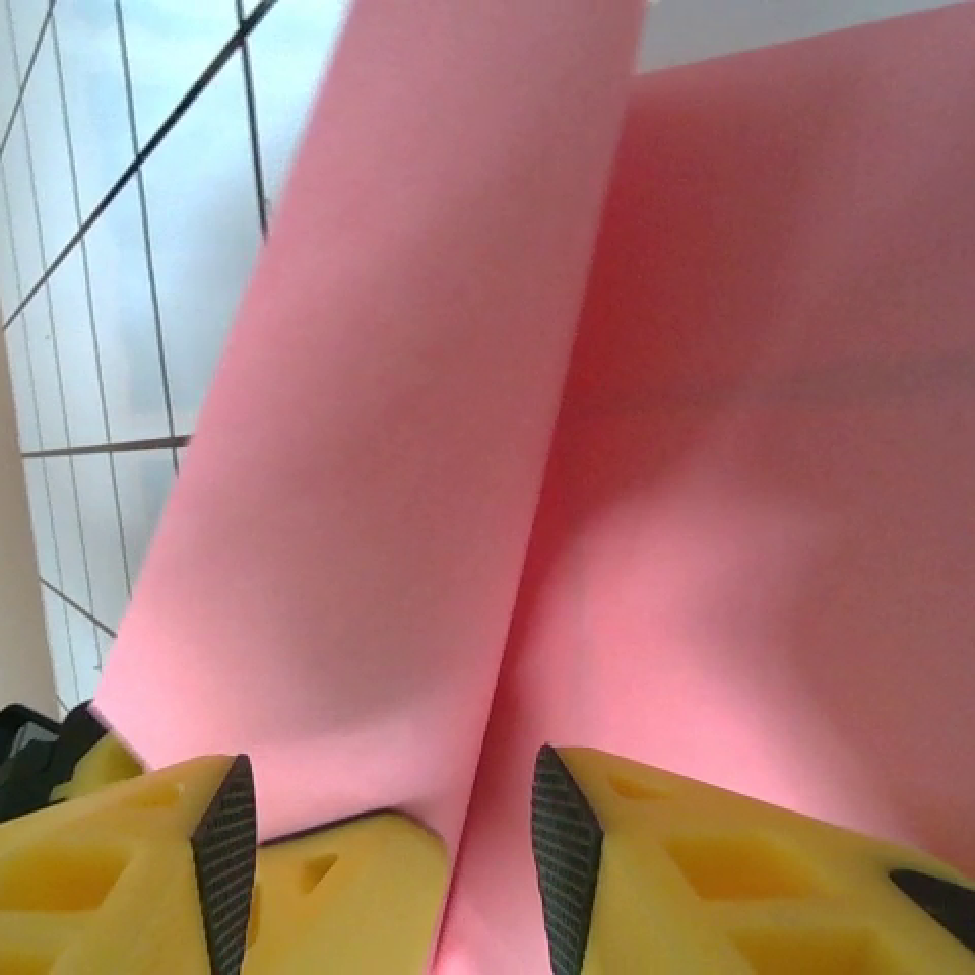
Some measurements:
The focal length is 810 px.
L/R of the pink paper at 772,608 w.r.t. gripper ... right
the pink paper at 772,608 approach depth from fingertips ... 14 millimetres
